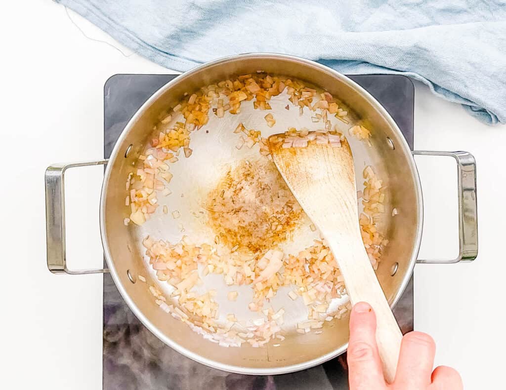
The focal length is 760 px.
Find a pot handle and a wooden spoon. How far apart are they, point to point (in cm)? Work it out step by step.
Pot handle: at (59, 218), depth ≈ 60.0 cm
Wooden spoon: at (339, 226), depth ≈ 61.9 cm
Difference across the image ≈ 22.4 cm
Depth difference = 61.9 - 60.0 = 1.9 cm
Distance = √(difference across the image² + depth difference²) = √(22.4² + 1.9²) = 22.5 cm
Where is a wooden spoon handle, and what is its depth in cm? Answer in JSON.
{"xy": [375, 299], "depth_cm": 57.3}
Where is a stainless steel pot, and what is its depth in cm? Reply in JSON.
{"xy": [379, 154], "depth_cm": 68.6}
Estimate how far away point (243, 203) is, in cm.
69.0
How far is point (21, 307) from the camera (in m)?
0.694
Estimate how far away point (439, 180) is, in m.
0.689
